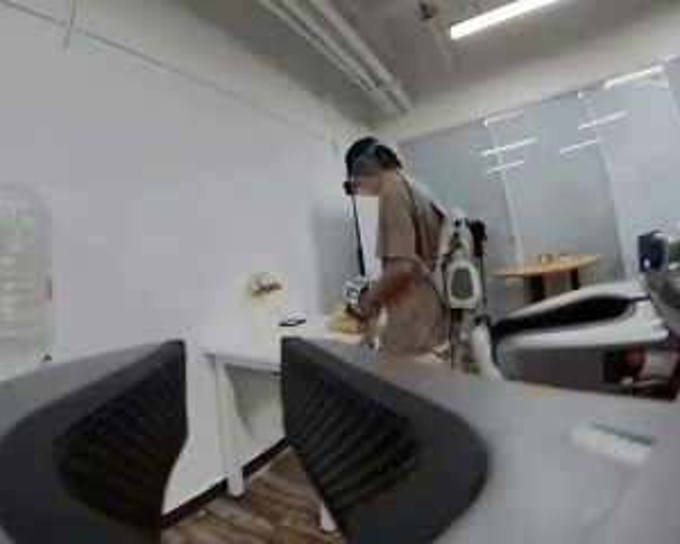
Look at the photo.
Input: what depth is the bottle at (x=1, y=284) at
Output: 54 cm
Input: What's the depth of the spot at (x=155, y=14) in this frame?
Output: 120 cm
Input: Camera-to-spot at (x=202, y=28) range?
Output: 153 cm
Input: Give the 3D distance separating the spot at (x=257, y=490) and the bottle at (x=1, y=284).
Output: 150 cm
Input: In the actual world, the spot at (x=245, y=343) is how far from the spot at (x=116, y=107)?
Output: 122 cm
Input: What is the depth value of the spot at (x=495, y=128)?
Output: 369 cm
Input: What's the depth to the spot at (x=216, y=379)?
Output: 152 cm
